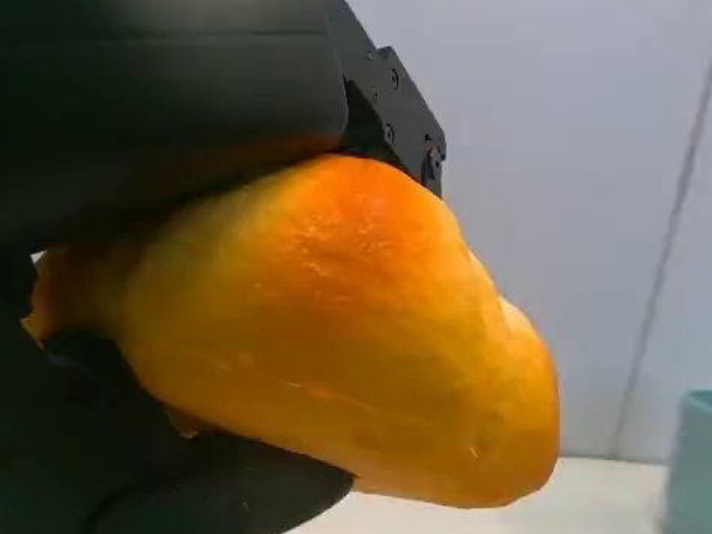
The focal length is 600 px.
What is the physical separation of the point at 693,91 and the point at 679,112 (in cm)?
1.7

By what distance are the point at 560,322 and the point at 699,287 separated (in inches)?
4.48

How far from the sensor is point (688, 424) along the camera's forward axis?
37.3 cm

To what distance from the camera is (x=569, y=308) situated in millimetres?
473

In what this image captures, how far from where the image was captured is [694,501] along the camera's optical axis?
0.370 metres

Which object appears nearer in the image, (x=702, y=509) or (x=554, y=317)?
(x=702, y=509)

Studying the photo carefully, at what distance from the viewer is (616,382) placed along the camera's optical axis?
48.8 centimetres

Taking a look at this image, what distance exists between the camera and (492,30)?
0.428m

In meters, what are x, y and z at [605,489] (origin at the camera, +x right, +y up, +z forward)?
(0.197, -0.177, 0.460)

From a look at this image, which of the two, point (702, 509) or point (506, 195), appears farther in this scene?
point (506, 195)

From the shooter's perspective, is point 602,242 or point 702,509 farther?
point 602,242

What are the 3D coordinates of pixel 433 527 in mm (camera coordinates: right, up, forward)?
(50, -170, 378)

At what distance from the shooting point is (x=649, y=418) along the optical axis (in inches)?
19.57

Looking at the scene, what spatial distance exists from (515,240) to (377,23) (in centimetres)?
18.9

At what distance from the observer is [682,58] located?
434 mm

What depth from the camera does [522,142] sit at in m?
0.444

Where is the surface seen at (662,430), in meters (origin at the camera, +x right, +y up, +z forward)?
(0.263, -0.141, 0.500)

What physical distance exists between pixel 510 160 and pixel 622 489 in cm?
27.6

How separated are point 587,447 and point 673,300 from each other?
0.143 metres

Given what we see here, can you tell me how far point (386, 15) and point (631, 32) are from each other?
17.6 centimetres

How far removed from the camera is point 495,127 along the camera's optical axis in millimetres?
441
